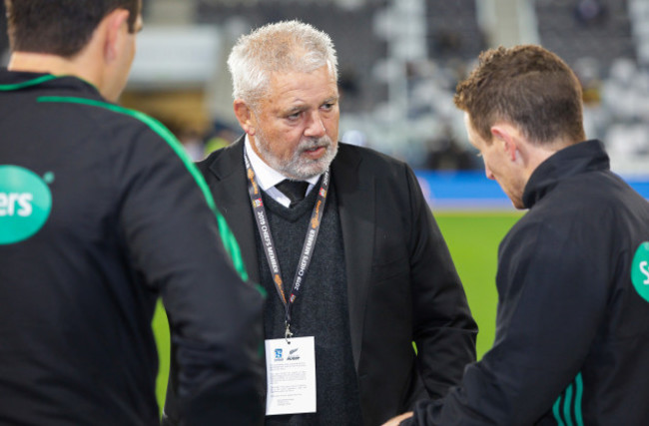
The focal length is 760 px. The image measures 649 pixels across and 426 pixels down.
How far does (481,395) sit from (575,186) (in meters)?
0.56

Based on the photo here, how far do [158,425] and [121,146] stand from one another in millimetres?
611

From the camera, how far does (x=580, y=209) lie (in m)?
1.81

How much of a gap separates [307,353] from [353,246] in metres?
0.35

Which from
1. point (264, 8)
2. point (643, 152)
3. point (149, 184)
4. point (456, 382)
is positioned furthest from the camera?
point (264, 8)

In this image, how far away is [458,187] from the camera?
14.5 meters

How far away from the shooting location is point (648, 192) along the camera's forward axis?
1304cm

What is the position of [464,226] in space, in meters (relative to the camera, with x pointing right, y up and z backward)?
(2.08, -0.21, -11.34)

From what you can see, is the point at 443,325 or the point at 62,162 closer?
the point at 62,162

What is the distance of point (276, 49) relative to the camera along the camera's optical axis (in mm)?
2412

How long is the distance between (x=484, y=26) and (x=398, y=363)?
20346mm

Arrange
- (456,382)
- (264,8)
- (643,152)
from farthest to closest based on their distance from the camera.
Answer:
(264,8) > (643,152) > (456,382)

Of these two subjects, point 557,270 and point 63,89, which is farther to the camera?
point 557,270

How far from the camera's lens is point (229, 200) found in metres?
2.39

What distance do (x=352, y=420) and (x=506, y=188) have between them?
843 millimetres

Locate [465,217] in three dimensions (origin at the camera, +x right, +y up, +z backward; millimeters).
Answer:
(2260, -80, -12234)

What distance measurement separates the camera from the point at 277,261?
235 cm

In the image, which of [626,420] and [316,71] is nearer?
[626,420]

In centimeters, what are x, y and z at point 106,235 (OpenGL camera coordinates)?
(-41, -4, -145)

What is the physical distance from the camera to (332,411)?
91.0 inches

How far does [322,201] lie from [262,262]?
0.28 m

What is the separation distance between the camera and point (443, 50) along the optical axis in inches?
821

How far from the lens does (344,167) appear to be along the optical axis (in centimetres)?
252
